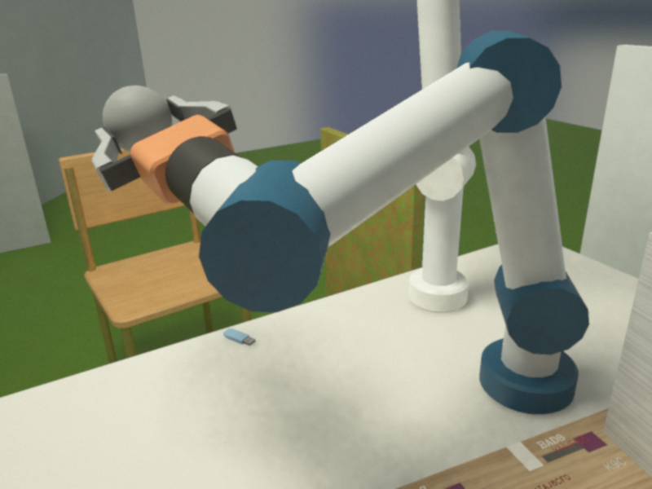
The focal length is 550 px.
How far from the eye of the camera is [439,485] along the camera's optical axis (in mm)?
505

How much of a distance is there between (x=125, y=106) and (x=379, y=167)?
0.907 ft

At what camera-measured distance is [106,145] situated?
1.650ft

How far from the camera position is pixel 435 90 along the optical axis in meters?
0.438

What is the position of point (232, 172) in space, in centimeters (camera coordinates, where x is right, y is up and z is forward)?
(-6.6, 5.1, 39.0)

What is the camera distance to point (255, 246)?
0.338 m

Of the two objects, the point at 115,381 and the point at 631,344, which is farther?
the point at 115,381

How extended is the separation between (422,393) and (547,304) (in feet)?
0.575

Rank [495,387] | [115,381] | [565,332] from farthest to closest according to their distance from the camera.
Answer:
[115,381] > [495,387] > [565,332]

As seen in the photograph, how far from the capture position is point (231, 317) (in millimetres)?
2442

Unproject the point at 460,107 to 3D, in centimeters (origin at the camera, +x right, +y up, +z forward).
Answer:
(10.4, 10.7, 43.0)

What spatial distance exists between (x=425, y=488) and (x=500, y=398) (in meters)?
0.146

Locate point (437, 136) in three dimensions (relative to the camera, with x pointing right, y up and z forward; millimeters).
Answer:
(84, 82, 417)

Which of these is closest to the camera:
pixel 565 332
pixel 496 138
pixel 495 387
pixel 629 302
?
pixel 496 138

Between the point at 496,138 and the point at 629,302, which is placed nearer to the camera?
the point at 496,138

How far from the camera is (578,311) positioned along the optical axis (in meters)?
0.536

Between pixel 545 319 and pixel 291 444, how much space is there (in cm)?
28.3

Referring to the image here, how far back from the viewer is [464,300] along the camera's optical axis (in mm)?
784

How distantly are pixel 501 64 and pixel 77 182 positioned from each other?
5.277ft

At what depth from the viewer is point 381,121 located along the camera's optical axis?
0.414 meters

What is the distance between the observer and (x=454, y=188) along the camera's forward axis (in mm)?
699

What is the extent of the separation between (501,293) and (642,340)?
0.138 m

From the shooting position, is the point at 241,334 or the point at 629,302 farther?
the point at 629,302
